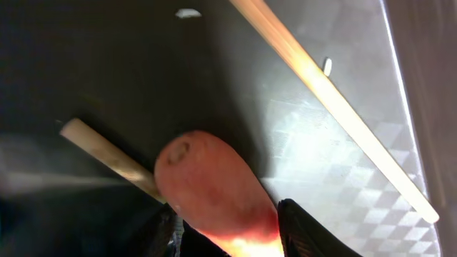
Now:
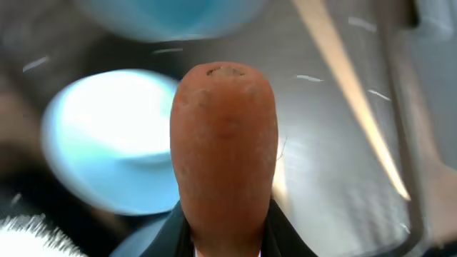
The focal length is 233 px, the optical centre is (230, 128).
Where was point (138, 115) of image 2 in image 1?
out of view
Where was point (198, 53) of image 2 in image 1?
out of view
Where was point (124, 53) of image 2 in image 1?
out of view
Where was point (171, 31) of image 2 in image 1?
out of view
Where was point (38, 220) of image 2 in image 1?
out of view
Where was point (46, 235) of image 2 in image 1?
out of view
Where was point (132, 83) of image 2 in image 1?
out of view
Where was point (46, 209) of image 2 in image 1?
out of view
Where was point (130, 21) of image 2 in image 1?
out of view
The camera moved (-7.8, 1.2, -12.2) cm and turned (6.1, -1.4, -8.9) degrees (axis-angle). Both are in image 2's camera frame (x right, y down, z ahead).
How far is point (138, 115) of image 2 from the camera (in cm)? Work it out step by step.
Same point in image 1: out of view, so can't triangulate
Estimated depth ≈ 20.9 cm
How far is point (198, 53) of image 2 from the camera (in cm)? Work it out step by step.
Same point in image 1: out of view, so can't triangulate
Estimated depth ≈ 19.0 cm
